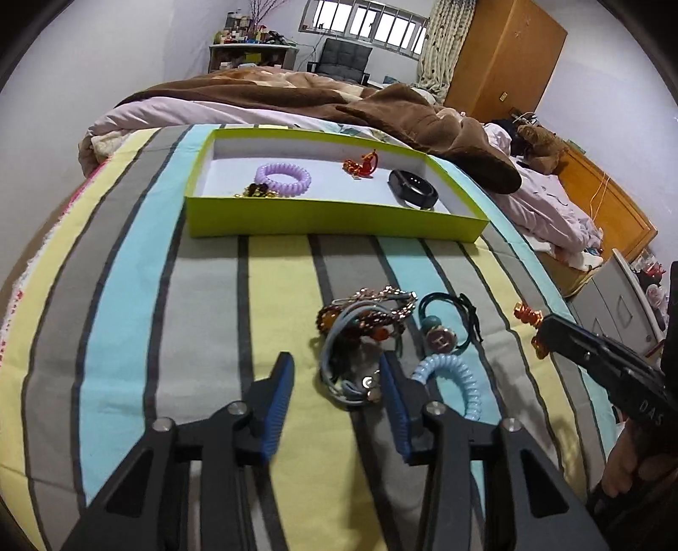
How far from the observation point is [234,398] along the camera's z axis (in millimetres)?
111

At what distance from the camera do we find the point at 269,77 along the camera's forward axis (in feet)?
2.412

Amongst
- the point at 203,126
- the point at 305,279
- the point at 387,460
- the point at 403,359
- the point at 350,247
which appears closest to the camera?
the point at 387,460

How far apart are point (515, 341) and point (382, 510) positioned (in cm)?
17.0

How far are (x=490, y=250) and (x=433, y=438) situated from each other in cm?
26.0

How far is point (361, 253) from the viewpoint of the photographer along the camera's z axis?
0.196m

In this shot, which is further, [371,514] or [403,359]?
[403,359]

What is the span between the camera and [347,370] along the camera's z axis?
0.136 meters

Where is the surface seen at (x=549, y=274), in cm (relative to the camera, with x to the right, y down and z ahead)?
(29.4, -2.3, 26.7)

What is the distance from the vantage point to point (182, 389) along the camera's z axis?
10.5 cm

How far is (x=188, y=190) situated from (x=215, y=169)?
3.74 inches

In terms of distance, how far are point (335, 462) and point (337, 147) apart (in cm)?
31.2

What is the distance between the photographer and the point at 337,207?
0.584 ft

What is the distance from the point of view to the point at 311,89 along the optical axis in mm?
618

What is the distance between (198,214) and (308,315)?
0.326 ft

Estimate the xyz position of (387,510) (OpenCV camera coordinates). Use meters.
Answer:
(0.025, 0.106, 0.091)

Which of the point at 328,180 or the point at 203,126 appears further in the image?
the point at 203,126

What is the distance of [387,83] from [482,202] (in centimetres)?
252.1

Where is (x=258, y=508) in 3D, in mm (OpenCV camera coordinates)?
(-34, 95, 81)

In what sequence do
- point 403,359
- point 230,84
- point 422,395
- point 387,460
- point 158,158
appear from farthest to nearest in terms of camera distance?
point 230,84, point 158,158, point 403,359, point 387,460, point 422,395

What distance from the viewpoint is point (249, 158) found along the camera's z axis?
0.249 meters

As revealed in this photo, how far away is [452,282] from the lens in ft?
0.669

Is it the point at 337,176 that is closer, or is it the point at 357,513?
the point at 357,513
